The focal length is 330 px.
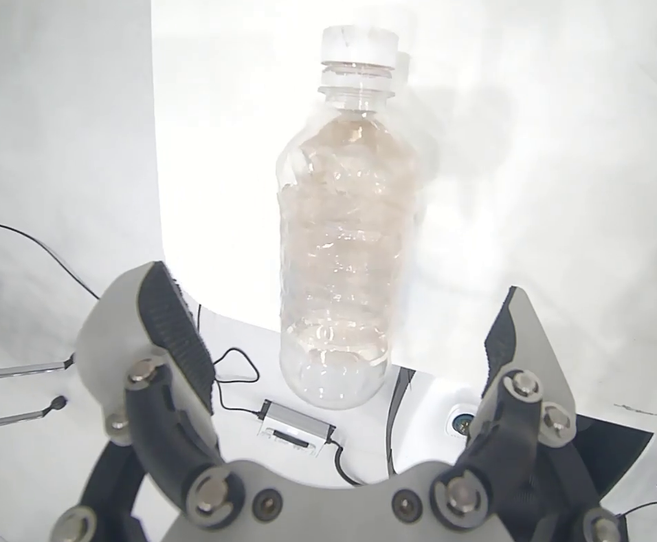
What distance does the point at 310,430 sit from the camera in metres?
1.19

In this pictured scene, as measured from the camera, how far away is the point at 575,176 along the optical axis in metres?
0.16

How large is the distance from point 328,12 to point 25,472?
290.2 centimetres

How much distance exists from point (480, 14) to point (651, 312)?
0.636 feet

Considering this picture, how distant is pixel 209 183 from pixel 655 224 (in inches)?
9.84

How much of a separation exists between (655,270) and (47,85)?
1204mm

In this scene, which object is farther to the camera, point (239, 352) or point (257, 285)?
point (239, 352)

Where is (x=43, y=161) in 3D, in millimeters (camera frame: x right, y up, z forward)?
(-808, 309, 919)

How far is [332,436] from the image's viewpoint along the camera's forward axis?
1236 mm

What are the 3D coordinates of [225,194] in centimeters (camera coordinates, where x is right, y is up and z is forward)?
(-6.2, 4.6, 20.1)

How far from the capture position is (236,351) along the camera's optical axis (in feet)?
3.73

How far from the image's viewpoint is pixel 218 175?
196mm

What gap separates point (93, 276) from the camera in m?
1.09

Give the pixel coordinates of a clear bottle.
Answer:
(341,230)

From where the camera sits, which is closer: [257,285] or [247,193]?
[247,193]

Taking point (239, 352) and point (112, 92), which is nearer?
point (112, 92)

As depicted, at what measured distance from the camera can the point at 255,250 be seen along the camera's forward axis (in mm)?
216

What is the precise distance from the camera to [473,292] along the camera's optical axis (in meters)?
0.20
